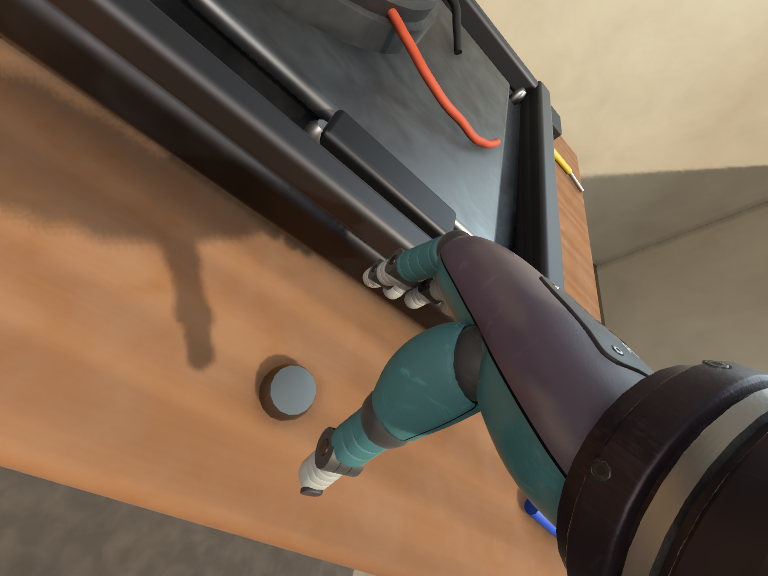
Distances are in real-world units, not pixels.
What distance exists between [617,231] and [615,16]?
1.469 metres

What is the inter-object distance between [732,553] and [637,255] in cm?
333.2

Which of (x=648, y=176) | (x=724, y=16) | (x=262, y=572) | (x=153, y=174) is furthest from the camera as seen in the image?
(x=648, y=176)

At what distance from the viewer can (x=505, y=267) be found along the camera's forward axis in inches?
4.28

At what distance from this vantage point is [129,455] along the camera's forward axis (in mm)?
186

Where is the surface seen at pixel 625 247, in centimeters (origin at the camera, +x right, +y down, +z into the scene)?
(194.8, -32.7, 274.4)

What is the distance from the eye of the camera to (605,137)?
2160mm

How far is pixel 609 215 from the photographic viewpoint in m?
2.565

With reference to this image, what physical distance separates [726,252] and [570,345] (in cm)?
307.7

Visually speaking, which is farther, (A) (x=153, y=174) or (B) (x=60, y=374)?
(A) (x=153, y=174)

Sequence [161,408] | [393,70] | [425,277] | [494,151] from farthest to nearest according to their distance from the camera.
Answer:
[494,151]
[393,70]
[161,408]
[425,277]

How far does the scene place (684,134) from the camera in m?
2.037

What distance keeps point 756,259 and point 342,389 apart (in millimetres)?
2932

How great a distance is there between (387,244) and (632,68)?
2.397 meters

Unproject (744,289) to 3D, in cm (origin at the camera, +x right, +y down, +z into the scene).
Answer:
(215.9, 0.9, 203.7)

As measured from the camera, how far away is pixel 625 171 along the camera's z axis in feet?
7.508

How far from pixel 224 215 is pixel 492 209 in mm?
280

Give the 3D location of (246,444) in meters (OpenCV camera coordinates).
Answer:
(-0.090, 0.102, 0.222)

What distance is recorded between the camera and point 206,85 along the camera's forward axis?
20.3 cm

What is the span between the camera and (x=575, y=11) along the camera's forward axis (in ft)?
5.719

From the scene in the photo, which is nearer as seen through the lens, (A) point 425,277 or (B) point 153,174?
(A) point 425,277

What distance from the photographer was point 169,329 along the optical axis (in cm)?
21.9

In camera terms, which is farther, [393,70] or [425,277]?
[393,70]
